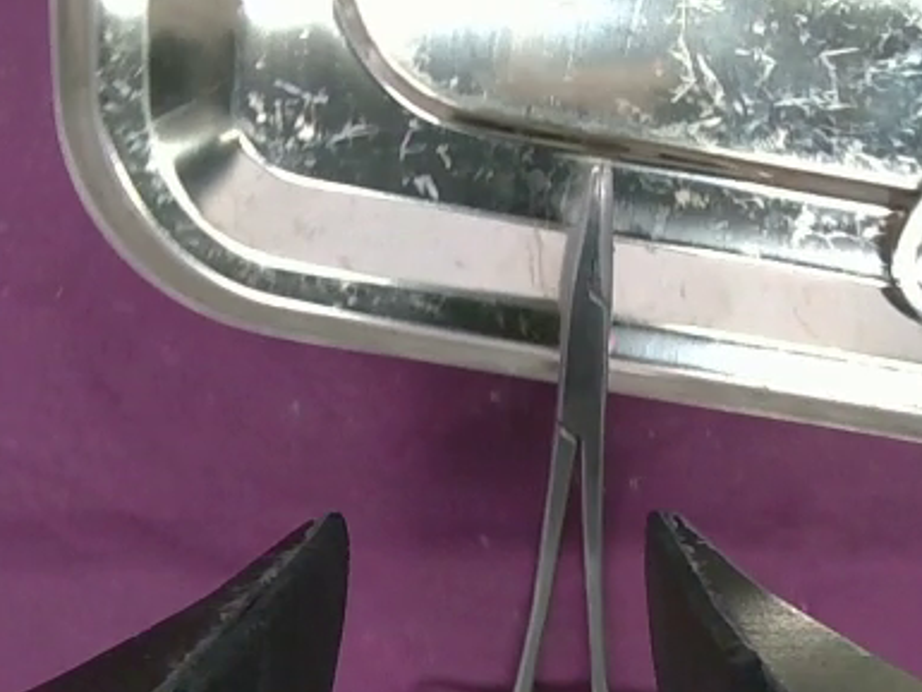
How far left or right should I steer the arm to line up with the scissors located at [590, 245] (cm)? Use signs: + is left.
-1.5

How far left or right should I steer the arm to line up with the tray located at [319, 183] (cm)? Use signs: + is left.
+2.9

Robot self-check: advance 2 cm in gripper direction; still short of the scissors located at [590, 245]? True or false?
True.

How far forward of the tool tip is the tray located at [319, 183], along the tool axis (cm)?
4.4

